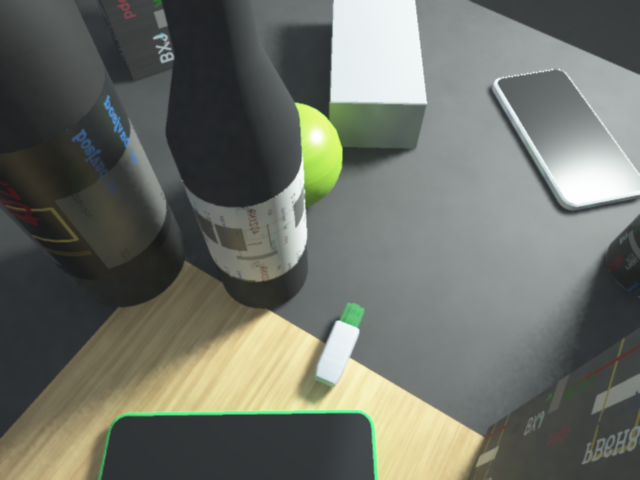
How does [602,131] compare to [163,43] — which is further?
[163,43]

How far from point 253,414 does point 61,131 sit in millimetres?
177

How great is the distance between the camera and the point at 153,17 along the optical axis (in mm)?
401

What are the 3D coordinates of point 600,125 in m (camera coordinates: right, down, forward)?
(0.228, -0.093, 0.396)

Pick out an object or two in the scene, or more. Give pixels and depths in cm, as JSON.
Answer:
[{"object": "box", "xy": [376, 74], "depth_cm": 37.0}]

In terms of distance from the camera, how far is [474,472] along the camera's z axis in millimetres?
259

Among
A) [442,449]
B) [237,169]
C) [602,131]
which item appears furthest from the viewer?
[602,131]

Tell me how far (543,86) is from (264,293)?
1.004 feet

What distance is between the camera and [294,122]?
0.692ft

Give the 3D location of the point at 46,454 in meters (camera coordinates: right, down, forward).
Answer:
(-0.154, 0.121, 0.274)

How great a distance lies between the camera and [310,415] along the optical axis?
0.277 metres

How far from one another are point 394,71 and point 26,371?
32.6 cm

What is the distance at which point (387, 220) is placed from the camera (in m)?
0.359

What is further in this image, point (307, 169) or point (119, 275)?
point (307, 169)

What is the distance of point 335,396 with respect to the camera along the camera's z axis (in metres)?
0.290

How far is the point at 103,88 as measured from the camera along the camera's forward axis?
213mm

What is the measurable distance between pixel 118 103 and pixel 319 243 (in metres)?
0.166

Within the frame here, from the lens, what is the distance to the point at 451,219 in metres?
0.359
